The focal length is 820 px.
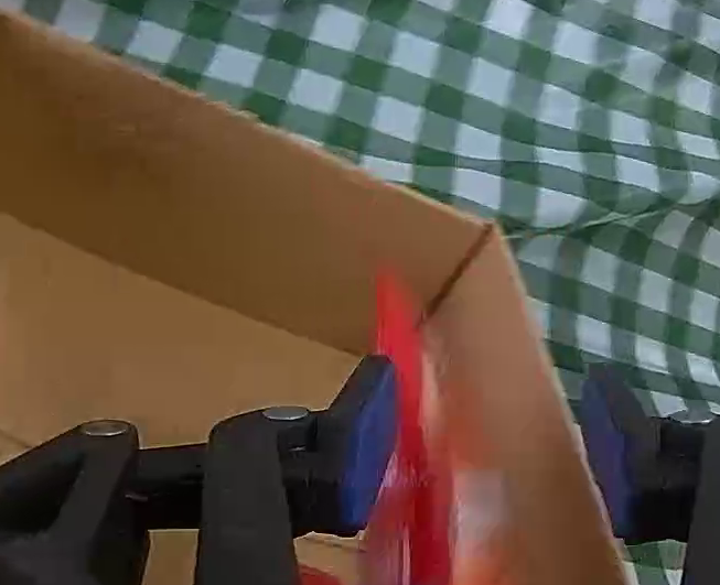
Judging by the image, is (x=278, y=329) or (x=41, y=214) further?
(x=278, y=329)

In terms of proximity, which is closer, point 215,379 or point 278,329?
point 215,379

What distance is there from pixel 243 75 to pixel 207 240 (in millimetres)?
203

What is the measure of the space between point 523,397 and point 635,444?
0.230 metres

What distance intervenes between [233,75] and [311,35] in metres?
0.069

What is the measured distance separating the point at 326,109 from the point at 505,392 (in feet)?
0.969

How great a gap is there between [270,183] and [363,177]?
0.145ft

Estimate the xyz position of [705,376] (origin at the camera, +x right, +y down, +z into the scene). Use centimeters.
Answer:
(29.5, 7.8, 66.8)

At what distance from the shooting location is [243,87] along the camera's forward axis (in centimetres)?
56.2

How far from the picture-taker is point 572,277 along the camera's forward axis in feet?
2.104

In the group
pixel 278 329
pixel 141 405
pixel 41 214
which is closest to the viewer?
pixel 141 405

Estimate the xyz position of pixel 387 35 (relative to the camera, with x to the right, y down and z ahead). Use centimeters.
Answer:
(1.8, -19.1, 59.6)

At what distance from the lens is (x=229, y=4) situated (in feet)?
1.865

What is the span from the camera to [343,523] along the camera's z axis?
0.100 metres

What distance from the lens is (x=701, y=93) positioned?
2.122 feet

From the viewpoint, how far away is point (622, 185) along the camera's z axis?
57.3cm

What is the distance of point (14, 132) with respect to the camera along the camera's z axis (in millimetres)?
369

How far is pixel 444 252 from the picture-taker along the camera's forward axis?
41.1 centimetres

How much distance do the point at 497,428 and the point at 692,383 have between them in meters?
0.384

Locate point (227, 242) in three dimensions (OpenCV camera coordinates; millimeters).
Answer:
(-66, -24, 407)

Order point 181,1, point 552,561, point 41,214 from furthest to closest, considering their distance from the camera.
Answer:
point 181,1
point 41,214
point 552,561

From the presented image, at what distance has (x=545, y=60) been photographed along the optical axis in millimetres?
616

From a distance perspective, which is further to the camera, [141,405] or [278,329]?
[278,329]
